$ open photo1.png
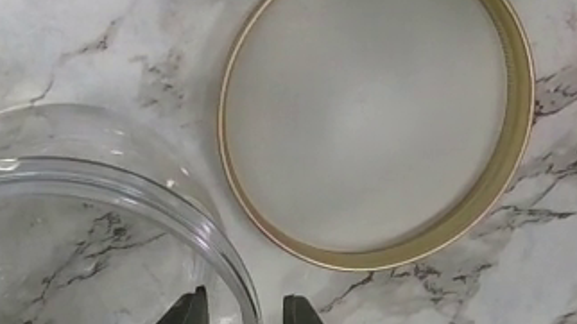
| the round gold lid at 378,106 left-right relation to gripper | Right. |
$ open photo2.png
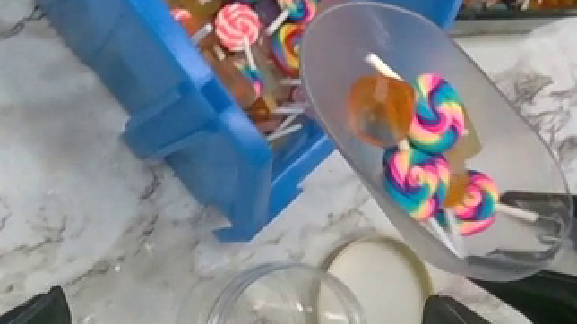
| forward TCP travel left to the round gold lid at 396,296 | 16.3 cm. |
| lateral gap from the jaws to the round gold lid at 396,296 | Right: 8.1 cm. |
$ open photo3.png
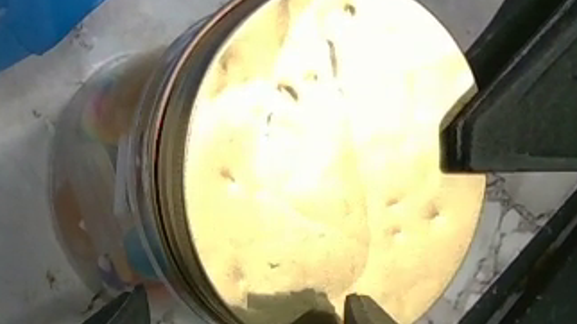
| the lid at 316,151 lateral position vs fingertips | Right: 1.5 cm. |
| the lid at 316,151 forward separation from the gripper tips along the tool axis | 2.3 cm. |
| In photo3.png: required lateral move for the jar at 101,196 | Left. |
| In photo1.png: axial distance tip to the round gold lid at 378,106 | 6.5 cm. |
